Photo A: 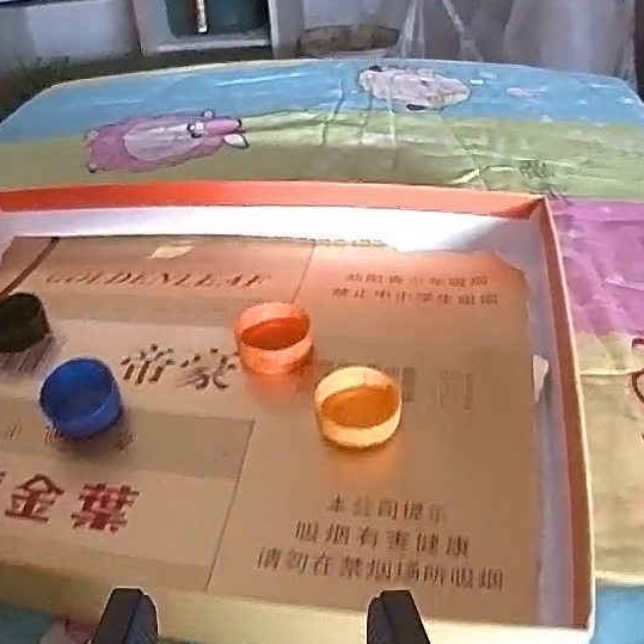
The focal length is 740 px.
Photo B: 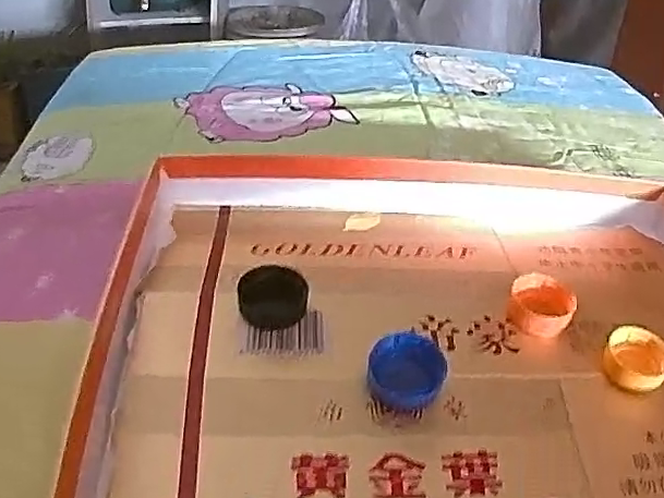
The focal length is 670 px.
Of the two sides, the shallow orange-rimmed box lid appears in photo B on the left.
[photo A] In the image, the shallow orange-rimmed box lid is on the right.
